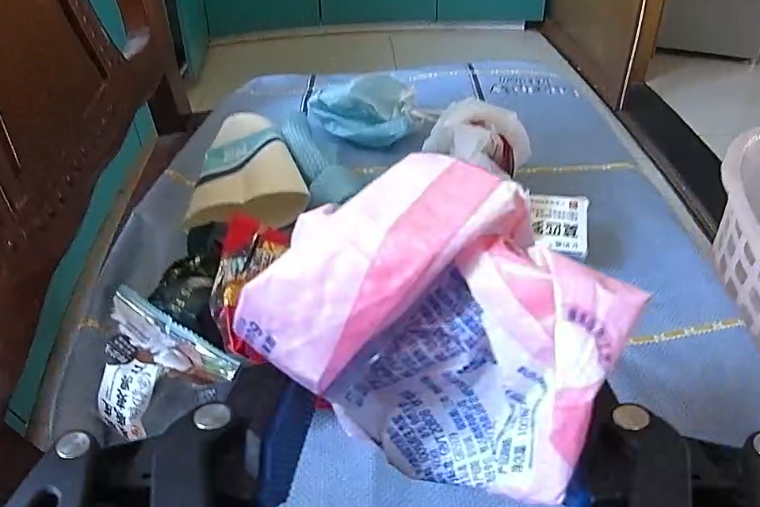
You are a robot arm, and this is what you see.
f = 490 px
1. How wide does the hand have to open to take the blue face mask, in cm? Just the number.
7.5
